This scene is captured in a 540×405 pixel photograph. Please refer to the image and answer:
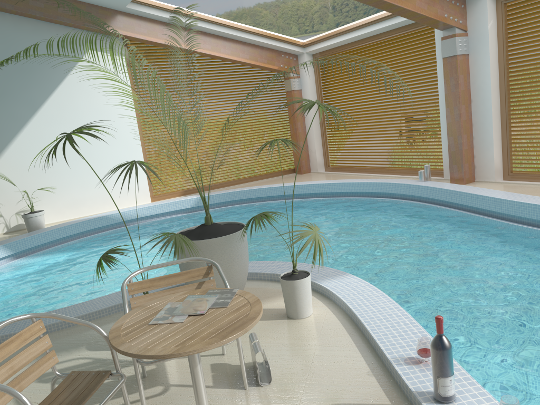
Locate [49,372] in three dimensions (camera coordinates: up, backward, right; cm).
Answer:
(-121, -333, -157)

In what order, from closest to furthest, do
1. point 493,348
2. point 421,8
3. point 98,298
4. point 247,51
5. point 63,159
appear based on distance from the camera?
point 493,348 < point 98,298 < point 421,8 < point 63,159 < point 247,51

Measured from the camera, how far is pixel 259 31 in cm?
1090

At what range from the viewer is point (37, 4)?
8.95m

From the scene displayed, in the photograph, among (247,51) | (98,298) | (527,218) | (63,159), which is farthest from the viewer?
(247,51)

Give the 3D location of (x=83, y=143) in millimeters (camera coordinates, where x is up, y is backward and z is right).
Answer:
(1242, -9879, -3949)

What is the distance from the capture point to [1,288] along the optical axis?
6486 mm

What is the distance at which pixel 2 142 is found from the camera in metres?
9.13

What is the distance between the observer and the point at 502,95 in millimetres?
7779

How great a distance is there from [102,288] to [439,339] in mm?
4690

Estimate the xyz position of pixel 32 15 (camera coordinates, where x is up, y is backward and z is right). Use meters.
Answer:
(3.59, -8.95, -4.54)

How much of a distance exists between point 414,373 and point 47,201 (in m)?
8.91

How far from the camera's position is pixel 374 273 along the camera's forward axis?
5155mm

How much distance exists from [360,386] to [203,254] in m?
1.76

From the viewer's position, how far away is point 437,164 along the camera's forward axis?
52.0 feet

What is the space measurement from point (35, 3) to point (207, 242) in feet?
25.0

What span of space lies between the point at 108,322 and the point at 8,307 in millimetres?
2353

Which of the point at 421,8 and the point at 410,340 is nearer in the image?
the point at 410,340

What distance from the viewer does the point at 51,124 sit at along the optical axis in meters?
9.55

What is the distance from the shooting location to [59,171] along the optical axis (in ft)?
31.8

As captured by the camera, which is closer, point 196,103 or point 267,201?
point 196,103

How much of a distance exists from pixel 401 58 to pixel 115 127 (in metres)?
6.27

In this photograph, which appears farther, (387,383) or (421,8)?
(421,8)
